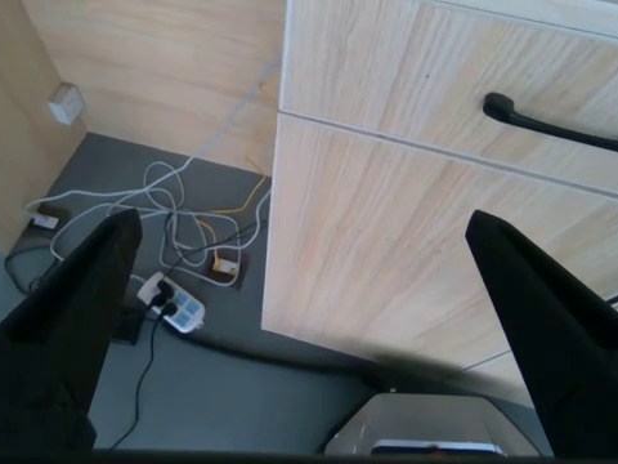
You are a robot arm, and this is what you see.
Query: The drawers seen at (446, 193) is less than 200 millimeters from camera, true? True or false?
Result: False.
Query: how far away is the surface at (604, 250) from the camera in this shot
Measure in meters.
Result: 0.445
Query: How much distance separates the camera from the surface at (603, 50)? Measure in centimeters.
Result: 27.7
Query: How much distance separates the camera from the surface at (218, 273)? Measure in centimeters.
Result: 101.7
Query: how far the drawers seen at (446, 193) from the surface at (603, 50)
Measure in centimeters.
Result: 17.1
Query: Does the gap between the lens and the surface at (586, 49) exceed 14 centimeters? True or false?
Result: True.
